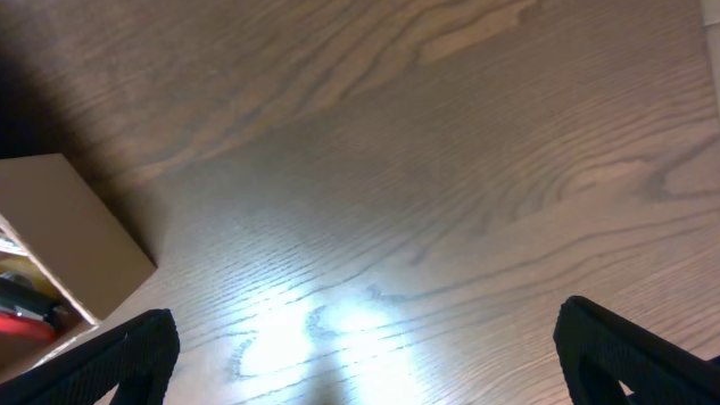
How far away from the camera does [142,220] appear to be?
34.1 cm

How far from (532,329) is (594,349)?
1.278 ft

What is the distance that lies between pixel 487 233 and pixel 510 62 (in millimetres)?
169

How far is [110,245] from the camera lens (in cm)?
31.1

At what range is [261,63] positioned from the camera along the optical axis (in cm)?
32.4

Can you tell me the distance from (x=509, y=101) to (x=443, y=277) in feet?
0.61

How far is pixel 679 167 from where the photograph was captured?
39.0 cm

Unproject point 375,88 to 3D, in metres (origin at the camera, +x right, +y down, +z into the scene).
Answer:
(0.015, -0.105, 0.339)

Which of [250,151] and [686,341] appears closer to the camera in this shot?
[250,151]

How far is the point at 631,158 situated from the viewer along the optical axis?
0.38 metres

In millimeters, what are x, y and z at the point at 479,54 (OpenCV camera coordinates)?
(111, -138, 343)

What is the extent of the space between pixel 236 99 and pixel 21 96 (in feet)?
0.59

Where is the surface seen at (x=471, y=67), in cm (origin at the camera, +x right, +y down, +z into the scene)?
(10.4, -12.6, 34.5)

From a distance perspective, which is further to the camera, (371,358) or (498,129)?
(371,358)

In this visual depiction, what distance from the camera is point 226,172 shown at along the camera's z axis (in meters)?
0.34

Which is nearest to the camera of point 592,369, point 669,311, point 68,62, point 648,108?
point 592,369

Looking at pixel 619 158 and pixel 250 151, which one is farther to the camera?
pixel 619 158

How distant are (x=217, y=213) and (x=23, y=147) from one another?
17.3 cm

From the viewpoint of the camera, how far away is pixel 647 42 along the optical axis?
35.8cm

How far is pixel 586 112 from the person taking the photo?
1.202 ft

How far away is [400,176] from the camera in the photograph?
1.177ft

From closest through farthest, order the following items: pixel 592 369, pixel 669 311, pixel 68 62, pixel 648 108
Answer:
pixel 592 369
pixel 68 62
pixel 648 108
pixel 669 311

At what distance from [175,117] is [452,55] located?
0.843 ft
